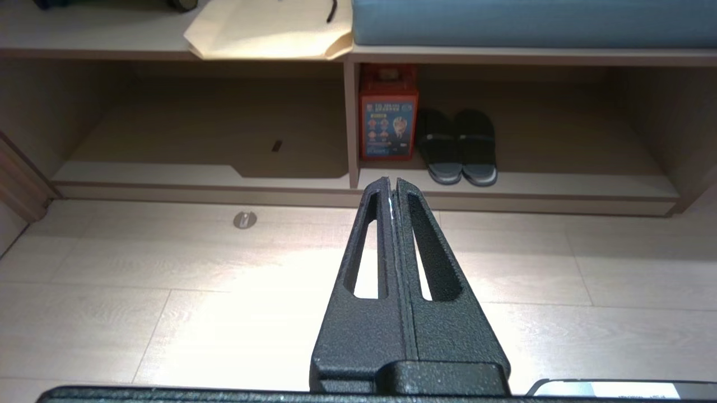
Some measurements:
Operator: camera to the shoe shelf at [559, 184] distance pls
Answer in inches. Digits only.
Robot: 35.8
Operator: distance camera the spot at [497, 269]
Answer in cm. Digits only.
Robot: 84.1
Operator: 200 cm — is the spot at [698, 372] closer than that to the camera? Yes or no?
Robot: Yes
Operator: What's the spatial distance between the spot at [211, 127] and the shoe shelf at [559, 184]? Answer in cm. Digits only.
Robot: 96.0
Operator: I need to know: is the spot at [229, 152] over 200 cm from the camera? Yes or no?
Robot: No
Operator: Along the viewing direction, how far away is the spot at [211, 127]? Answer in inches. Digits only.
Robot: 41.7
